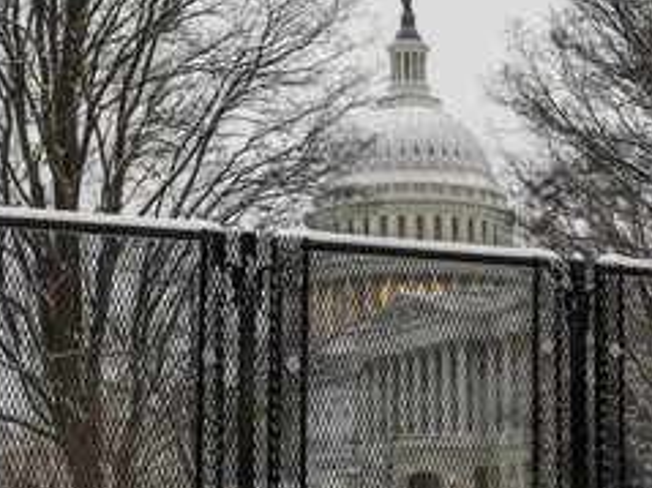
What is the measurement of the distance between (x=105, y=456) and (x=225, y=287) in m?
0.98

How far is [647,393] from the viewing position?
36.6 ft

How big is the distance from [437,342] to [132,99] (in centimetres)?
1664

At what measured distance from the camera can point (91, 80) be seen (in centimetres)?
2390

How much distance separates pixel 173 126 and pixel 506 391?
16.7 m

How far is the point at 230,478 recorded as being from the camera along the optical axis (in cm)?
791

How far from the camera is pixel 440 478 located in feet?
26.9

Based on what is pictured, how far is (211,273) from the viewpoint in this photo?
8035mm

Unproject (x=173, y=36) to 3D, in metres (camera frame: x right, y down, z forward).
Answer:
(-2.27, -3.10, 25.50)

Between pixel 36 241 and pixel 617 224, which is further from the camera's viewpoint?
pixel 617 224

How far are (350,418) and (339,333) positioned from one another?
0.42m

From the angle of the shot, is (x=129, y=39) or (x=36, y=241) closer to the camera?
(x=36, y=241)

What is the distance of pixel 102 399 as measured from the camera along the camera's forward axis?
26.0ft

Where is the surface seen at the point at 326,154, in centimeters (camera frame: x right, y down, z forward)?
(1, -139, 2585)

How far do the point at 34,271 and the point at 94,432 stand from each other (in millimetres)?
826

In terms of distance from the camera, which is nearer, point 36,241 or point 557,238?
point 36,241

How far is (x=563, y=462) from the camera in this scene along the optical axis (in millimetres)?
8446

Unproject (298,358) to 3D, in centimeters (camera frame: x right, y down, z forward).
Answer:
(-13, 55, 803)

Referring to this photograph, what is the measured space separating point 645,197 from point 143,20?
317 inches

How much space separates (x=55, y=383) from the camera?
780cm

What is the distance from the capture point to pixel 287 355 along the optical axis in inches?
316
